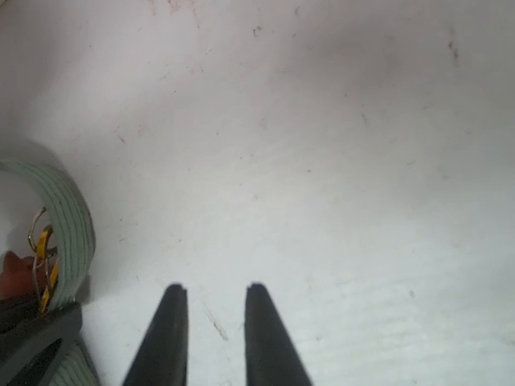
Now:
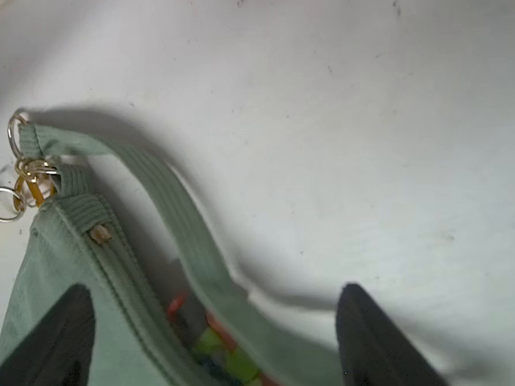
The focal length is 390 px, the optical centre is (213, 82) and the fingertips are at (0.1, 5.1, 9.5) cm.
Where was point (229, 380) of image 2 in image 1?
out of view
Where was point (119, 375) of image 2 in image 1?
out of view
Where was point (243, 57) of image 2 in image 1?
[256, 95]
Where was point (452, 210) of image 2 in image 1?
out of view
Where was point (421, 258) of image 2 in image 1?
[475, 365]
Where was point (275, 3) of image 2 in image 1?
[299, 34]
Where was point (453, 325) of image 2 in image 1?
out of view
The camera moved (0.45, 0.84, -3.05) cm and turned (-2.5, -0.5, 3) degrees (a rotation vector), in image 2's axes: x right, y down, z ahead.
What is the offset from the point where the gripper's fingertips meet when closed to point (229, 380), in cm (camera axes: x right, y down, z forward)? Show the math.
Same point in image 1: out of view, so can't triangulate
Depth by eye ~ 18.5 cm
Right of the camera ~ 0.7 cm
Down from the camera ~ 13.2 cm
Offset = (right, down, depth) - fingertips = (0.7, 13.2, 18.5) - (0.1, 5.1, 9.5) = (0.6, 8.1, 9.0) cm
Is that point where the fingertips would close? no
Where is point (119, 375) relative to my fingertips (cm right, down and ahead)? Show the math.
Same point in image 1: out of view, so can't triangulate
Depth by eye ~ 19.6 cm
Right of the camera ~ -4.7 cm
Down from the camera ~ 13.8 cm
Offset = (right, down, depth) - fingertips = (-4.7, 13.8, 19.6) - (0.1, 5.1, 9.5) = (-4.8, 8.7, 10.1) cm
Is that point where the fingertips would close? no
